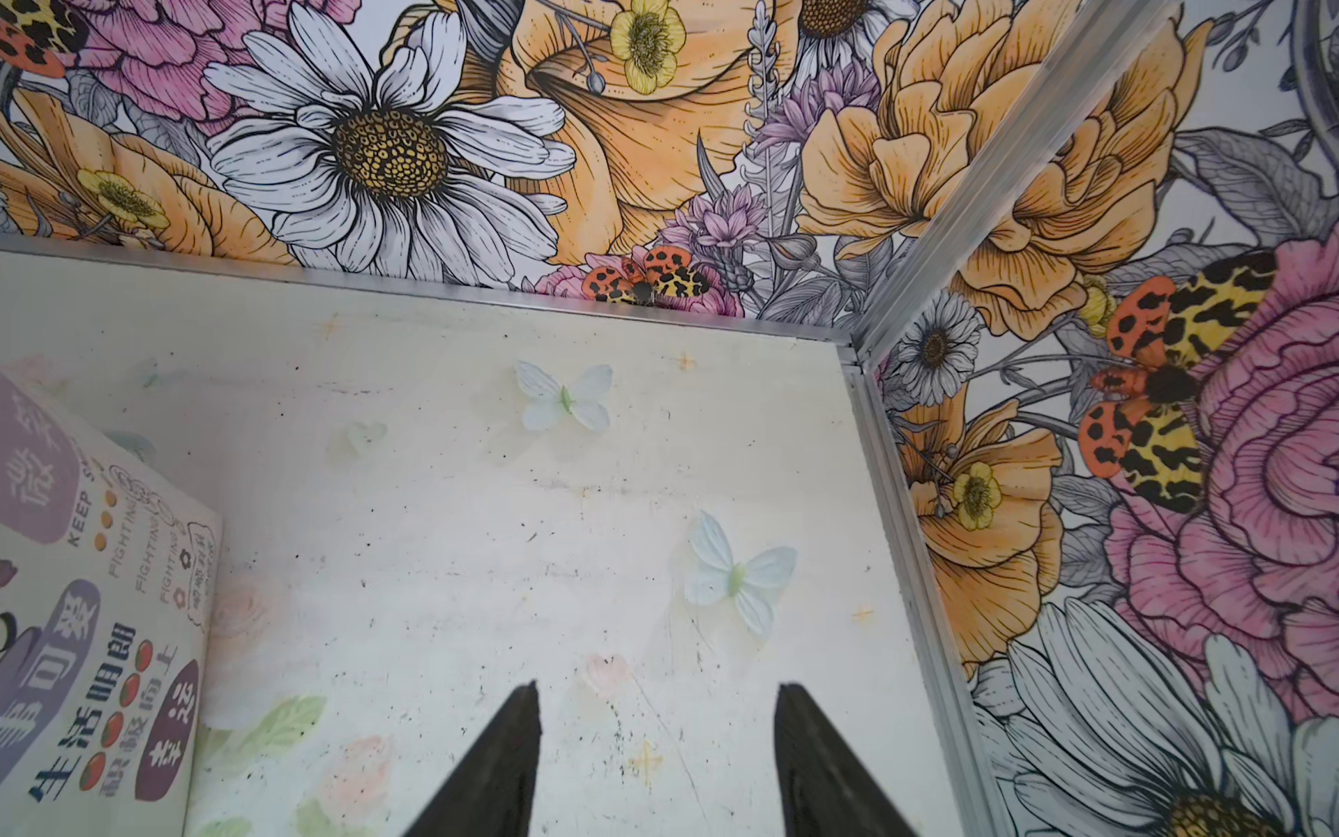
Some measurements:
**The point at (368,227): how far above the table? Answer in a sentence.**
Relative to the table, the height of the point at (368,227) is 0.045 m.

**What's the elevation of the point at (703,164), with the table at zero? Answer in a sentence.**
Measured up from the table, the point at (703,164) is at 0.161 m.

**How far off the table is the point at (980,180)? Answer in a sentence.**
Measured up from the table, the point at (980,180) is at 0.195 m.

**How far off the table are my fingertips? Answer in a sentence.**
To bring its tips level with the table, the hand must descend 0.305 m.

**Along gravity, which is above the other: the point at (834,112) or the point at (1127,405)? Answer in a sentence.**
Of the point at (834,112) and the point at (1127,405), the point at (834,112) is higher.

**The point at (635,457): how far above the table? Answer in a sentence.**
Relative to the table, the height of the point at (635,457) is 0.000 m.

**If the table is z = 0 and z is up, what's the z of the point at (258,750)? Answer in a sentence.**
The point at (258,750) is 0.000 m above the table.

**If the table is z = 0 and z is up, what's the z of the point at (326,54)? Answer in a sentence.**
The point at (326,54) is 0.196 m above the table.

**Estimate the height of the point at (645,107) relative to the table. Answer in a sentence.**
Relative to the table, the height of the point at (645,107) is 0.200 m.

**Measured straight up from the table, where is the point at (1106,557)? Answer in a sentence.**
Measured up from the table, the point at (1106,557) is at 0.127 m.

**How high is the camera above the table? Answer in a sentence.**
The camera is 0.411 m above the table.

